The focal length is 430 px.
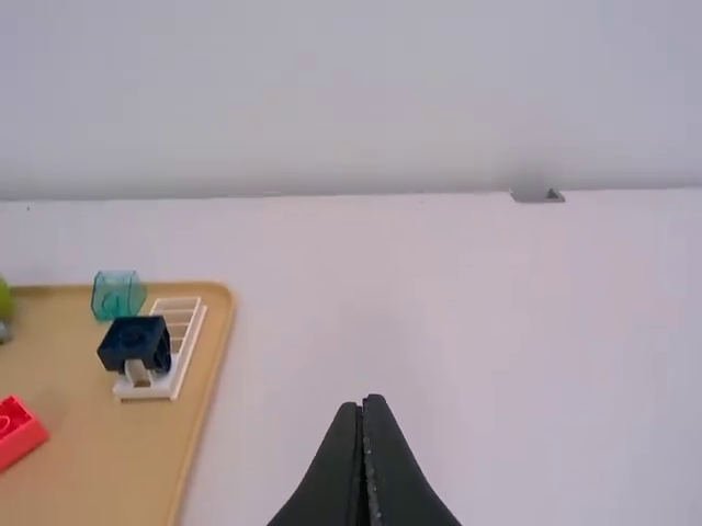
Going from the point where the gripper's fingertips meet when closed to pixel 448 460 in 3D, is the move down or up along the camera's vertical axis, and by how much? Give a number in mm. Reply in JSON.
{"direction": "down", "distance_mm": 87}

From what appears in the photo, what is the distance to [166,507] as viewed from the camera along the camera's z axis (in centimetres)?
24.2

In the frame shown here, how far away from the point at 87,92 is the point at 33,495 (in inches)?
17.21

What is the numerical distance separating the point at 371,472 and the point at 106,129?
23.15 inches

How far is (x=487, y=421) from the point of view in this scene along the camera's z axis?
0.289 m

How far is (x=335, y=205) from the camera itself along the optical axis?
1.742ft

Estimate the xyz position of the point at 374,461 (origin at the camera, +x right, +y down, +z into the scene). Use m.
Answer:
(0.002, 0.030, 0.066)

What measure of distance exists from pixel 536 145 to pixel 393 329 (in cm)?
35.0

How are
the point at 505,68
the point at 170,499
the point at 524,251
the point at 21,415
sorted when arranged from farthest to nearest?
the point at 505,68
the point at 524,251
the point at 21,415
the point at 170,499

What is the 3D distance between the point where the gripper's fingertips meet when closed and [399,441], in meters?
0.024

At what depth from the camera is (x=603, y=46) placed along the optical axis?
0.486 meters

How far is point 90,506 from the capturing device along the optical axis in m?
0.242

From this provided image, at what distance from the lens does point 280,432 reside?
0.282 m

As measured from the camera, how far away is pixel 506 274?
1.373 ft

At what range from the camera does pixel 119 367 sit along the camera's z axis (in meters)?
0.287

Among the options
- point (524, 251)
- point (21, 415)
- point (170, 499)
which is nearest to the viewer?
point (170, 499)

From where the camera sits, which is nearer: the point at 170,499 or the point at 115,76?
the point at 170,499

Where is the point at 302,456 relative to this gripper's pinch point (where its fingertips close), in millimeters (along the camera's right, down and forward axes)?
(-37, 85, 174)

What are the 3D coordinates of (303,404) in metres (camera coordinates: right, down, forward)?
(-0.040, 0.096, 0.299)

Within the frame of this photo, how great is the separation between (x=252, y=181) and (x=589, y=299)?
1.375 feet

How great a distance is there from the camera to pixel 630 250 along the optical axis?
1.488ft

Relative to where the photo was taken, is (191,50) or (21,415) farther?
(191,50)

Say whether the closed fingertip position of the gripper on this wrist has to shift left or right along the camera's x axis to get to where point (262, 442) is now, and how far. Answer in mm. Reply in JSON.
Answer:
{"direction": "left", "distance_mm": 64}

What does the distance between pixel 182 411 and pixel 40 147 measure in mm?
442

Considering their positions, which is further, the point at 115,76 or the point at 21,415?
the point at 115,76

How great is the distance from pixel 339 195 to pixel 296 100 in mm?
134

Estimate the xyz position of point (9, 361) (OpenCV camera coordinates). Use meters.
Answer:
(-0.270, 0.072, 0.326)
